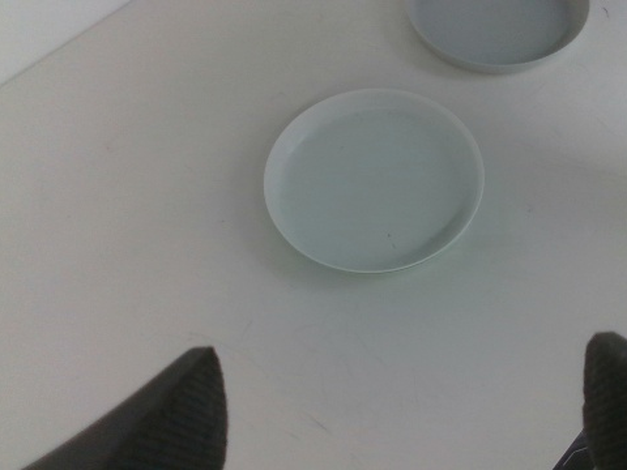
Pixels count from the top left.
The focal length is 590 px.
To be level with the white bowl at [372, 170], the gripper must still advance 16.7 inches.
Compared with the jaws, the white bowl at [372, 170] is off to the left.
